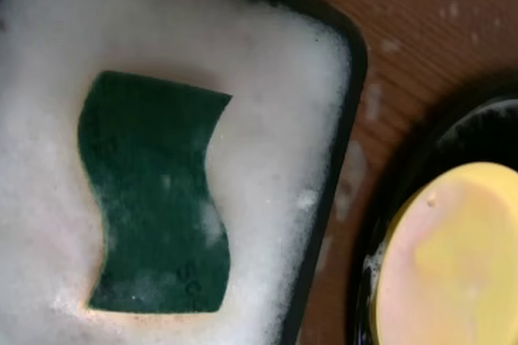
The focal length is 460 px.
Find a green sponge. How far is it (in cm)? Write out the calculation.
Pixel: (148, 117)
Edge pixels: (153, 78), (153, 313)
Apparent size = 313 − 78 = 235 px
Real size ≈ 11.3 cm
Distance from the camera = focal length × real size ÷ apparent size = 460 × 11.3 ÷ 235 = 22.1 cm
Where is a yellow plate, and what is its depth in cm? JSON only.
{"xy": [470, 280], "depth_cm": 34.6}
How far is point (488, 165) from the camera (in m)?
0.329
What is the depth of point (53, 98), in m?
0.213
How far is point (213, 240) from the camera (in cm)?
23.9
